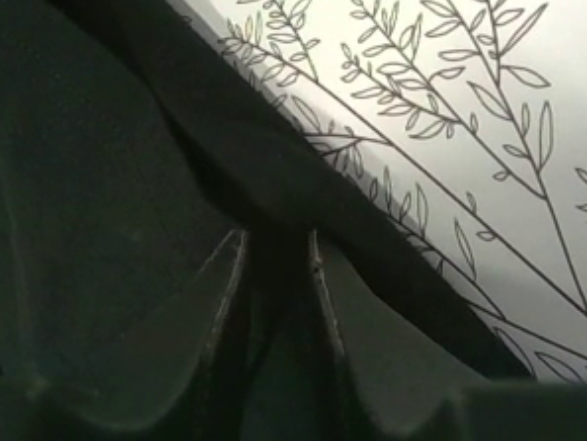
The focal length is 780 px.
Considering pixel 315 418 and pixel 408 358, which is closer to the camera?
pixel 408 358

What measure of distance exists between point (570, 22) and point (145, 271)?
10.7 centimetres

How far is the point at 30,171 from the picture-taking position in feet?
0.607

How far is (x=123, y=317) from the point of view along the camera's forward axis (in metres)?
0.184

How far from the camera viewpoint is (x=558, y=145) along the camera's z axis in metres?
0.116

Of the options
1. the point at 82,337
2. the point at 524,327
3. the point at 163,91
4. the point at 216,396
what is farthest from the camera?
the point at 82,337

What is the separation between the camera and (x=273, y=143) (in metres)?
0.155

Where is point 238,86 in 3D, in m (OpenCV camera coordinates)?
(-0.012, -0.029, 0.164)

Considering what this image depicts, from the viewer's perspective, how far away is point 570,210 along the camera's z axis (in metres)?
0.116

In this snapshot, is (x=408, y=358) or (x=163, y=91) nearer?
(x=408, y=358)

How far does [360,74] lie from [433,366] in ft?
0.236

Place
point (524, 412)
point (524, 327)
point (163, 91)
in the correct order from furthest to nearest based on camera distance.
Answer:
point (163, 91) > point (524, 327) > point (524, 412)

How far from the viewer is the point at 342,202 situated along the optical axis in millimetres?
144

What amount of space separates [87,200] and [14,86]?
3.3 cm

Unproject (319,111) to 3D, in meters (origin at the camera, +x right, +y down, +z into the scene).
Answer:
(0.005, -0.022, 0.152)

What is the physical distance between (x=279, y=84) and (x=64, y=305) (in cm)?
8.0

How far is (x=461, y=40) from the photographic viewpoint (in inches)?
4.94

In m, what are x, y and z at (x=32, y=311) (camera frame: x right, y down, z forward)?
(-0.066, 0.023, 0.198)

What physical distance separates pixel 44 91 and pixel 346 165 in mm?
77

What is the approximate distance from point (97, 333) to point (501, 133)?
0.371ft

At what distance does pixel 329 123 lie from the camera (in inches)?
5.91

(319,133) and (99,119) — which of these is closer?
(319,133)

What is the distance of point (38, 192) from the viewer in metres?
0.186
